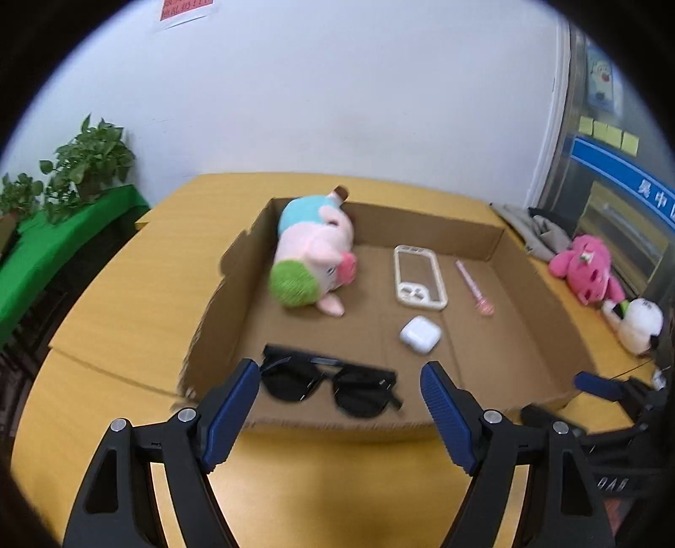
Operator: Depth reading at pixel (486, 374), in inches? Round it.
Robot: around 10 in
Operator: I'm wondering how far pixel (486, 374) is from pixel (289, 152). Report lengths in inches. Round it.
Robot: around 31 in
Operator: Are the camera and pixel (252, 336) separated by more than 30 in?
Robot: no
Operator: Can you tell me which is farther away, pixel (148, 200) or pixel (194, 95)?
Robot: pixel (148, 200)
